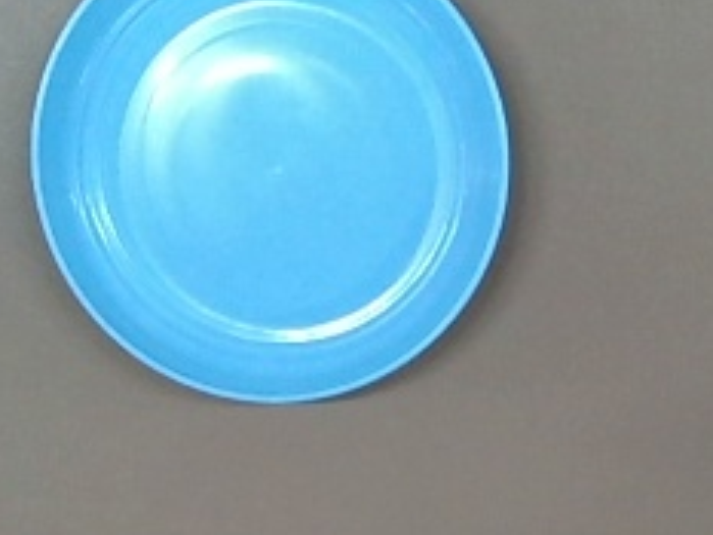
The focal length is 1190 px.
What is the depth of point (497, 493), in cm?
54.5
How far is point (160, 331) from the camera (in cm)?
51.9
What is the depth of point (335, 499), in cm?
54.8
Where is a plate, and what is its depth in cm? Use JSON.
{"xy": [273, 157], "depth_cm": 51.1}
